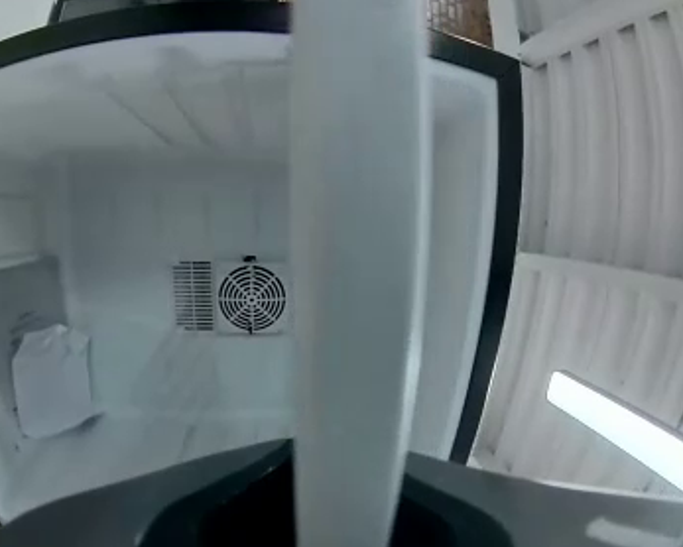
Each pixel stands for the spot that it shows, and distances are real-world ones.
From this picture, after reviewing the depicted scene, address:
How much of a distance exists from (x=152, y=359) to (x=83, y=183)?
23.4 centimetres

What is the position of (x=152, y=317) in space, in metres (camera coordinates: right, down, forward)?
(-0.235, 0.053, 0.324)

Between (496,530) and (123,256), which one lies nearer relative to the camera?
(496,530)

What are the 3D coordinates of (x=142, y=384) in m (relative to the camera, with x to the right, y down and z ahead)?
(-0.262, 0.145, 0.325)

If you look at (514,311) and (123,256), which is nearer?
(123,256)

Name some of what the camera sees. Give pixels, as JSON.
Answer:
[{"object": "shelf", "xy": [361, 201]}]

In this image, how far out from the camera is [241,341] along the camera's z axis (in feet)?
1.192

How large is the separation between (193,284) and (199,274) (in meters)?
0.015

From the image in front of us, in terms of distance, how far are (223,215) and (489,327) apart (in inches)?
11.70

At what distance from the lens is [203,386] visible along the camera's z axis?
0.353m

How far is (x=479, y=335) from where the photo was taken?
0.760 ft

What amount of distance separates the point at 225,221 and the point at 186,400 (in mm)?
246

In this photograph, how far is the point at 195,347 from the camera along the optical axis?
34.6 centimetres

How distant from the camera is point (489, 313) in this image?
22.8 cm

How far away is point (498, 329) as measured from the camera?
233mm

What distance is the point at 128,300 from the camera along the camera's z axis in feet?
1.024

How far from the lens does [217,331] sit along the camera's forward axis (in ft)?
1.156

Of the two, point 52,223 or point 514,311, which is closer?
point 52,223
